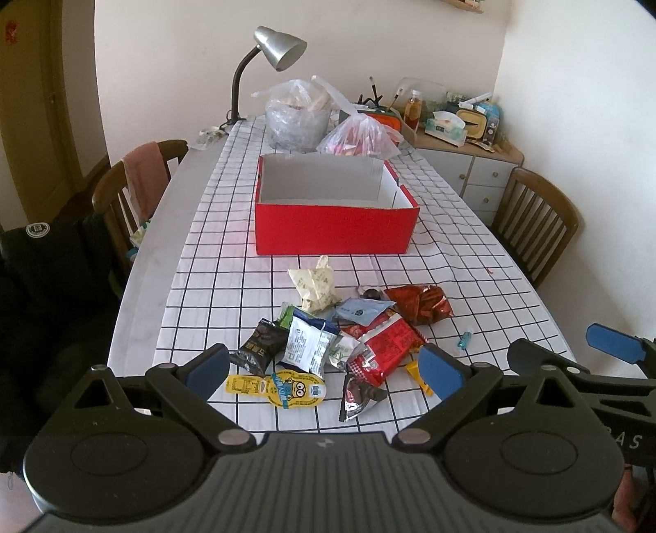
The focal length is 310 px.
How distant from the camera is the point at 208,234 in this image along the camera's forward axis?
0.57m

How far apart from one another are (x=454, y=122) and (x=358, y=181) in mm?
702

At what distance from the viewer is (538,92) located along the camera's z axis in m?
0.93

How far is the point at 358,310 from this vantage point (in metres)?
0.42

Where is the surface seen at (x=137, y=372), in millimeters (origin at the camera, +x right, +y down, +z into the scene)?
(-252, 133, 342)

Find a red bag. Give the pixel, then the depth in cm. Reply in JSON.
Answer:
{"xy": [386, 345], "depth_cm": 38.8}

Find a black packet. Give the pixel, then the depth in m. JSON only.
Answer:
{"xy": [260, 346], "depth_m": 0.363}

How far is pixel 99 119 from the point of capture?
2109mm

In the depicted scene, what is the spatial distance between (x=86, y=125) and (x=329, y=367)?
3076 mm

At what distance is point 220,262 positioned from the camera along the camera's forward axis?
20.19 inches

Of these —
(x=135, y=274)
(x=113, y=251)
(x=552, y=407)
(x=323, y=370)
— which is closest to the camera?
(x=552, y=407)

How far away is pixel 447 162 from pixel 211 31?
42.39 inches

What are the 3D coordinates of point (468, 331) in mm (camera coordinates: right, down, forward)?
(232, 93, 451)

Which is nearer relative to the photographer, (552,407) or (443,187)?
(552,407)

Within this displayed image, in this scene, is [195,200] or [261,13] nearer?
[195,200]

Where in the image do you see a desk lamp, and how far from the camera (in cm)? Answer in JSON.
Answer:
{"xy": [279, 48], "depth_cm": 75.2}

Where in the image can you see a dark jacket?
(45, 279)

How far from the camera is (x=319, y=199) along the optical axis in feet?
2.28

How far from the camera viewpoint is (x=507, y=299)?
1.681 ft

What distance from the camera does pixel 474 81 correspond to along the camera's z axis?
3.804 feet

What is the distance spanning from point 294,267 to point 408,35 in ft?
3.88
